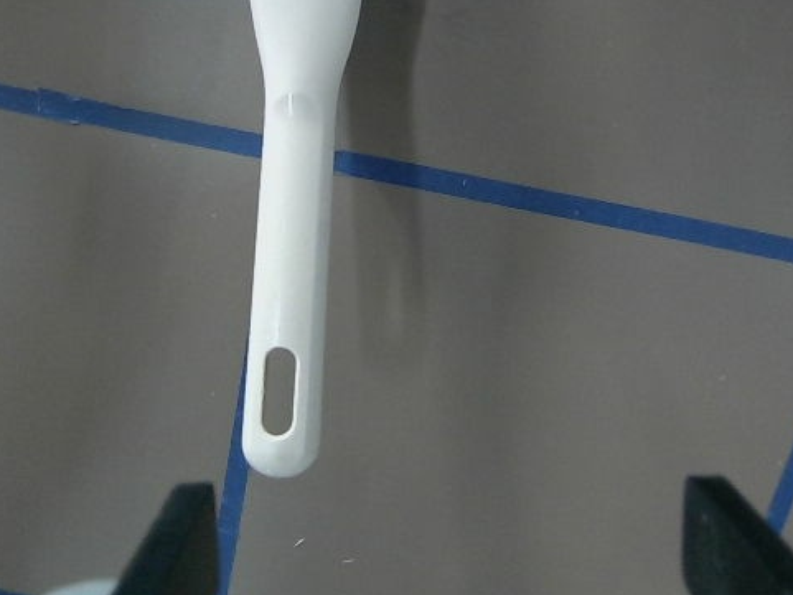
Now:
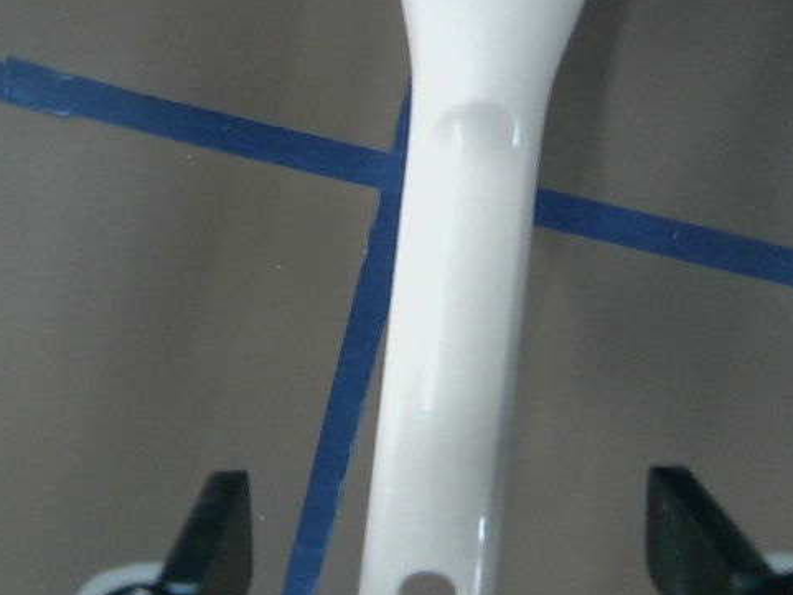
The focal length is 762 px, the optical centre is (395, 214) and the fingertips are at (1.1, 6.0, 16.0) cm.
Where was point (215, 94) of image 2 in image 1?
[167, 104]
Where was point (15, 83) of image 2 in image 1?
[44, 104]
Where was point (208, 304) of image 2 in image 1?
[169, 249]
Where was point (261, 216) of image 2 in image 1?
[200, 185]
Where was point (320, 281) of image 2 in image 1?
[239, 227]
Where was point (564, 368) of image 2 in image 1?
[406, 277]
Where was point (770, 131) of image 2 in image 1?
[514, 113]
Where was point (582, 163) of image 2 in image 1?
[401, 140]
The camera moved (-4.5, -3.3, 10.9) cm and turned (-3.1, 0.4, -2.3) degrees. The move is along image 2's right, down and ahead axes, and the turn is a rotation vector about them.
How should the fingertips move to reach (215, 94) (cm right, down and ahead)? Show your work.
Match in image 1: (167, 104)
Lens distortion: small
Without the rotation = (167, 104) rotated by (3.1, -0.4, 2.3) degrees = (164, 52)
Disparity in x = 164 - 215 = -51 px
Pixels from centre = 164 - 395 = -231 px
Depth = (focal length * move right - pixels from centre * move ahead) / disparity = (762 * (-4.5) - (-231) * 10.9) / (-51) = (-3429 - (-2517.9)) / (-51) = -911.1 / (-51) = 17.9 cm
Right of the camera = (x - centre x) * depth / focal length = (215 - 395) * 17.9 / 762 = -4.2 cm
Down from the camera = (y - centre y) * depth / focal length = (94 - 214) * 17.9 / 762 = -2.8 cm
Offset = (right, down, depth) - fingertips = (-4.2, -2.8, 17.9) - (1.1, 6.0, 16.0) = (-5.3, -8.8, 1.9) cm
Would the fingertips close on that exact spot? no
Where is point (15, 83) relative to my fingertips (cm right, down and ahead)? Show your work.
Match in image 1: (44, 104)
Lens distortion: small
Without the rotation = (44, 104) rotated by (3.1, -0.4, 2.3) degrees = (40, 47)
Disparity in y = 47 - 83 = -36 px
Pixels from centre = 47 - 214 = -167 px
Depth = (focal length * move down - pixels from centre * move ahead) / disparity = (762 * (-3.3) - (-167) * 10.9) / (-36) = (-2514.6 - (-1820.3)) / (-36) = -694.3 / (-36) = 19.3 cm
Right of the camera = (x - centre x) * depth / focal length = (15 - 395) * 19.3 / 762 = -9.6 cm
Down from the camera = (y - centre y) * depth / focal length = (83 - 214) * 19.3 / 762 = -3.3 cm
Offset = (right, down, depth) - fingertips = (-9.6, -3.3, 19.3) - (1.1, 6.0, 16.0) = (-10.7, -9.3, 3.3) cm
Would the fingertips close on that exact spot? no
